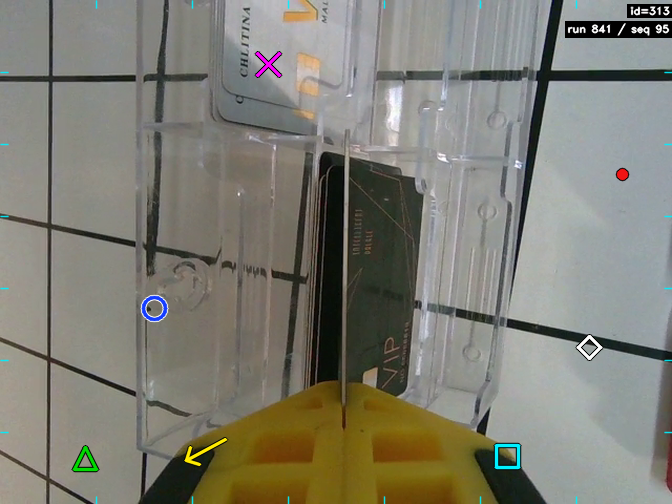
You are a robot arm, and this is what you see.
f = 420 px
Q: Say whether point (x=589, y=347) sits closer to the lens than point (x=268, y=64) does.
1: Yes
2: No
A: 2
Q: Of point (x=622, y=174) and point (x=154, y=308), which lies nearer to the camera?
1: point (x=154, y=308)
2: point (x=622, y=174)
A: 2
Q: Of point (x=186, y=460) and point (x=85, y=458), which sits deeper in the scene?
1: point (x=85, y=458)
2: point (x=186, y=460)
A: 1
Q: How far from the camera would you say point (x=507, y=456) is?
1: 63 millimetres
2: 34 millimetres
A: 1
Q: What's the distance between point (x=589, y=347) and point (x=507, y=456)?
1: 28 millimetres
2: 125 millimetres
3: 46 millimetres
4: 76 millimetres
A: 2
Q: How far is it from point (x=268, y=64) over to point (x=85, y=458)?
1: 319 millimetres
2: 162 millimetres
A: 1
